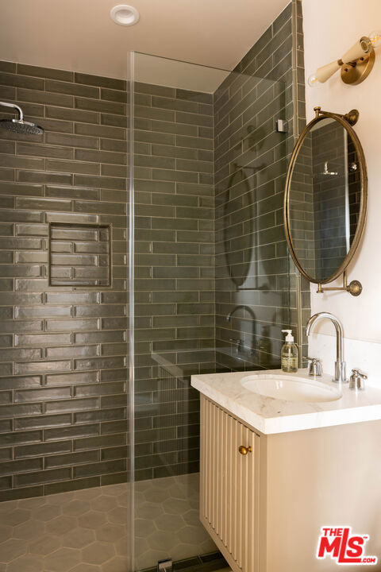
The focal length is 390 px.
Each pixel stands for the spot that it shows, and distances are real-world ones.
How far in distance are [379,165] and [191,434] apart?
4.29 feet

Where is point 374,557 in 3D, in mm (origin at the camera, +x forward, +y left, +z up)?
(1316, -614, -906)

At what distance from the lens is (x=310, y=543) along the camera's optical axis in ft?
3.96

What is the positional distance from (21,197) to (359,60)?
1974 millimetres

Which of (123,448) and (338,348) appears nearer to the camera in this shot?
(338,348)

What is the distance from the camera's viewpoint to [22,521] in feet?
7.19

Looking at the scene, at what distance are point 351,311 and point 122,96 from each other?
6.79 ft

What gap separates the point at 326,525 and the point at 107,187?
219 centimetres

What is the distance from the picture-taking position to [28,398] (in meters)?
2.46

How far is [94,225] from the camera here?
2.59m

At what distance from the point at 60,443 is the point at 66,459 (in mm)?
110

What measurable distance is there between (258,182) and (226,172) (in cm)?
17

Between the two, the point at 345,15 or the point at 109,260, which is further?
the point at 109,260

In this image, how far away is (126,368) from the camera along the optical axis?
104 inches

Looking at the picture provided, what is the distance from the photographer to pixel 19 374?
8.02 feet

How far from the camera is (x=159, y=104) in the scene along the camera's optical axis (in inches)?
67.9

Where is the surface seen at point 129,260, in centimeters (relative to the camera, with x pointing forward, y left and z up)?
(172, 27, 11)

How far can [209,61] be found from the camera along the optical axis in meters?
2.37

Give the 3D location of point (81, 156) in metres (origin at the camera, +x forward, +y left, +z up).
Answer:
(2.57, 0.71, 0.84)

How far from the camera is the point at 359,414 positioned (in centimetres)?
123
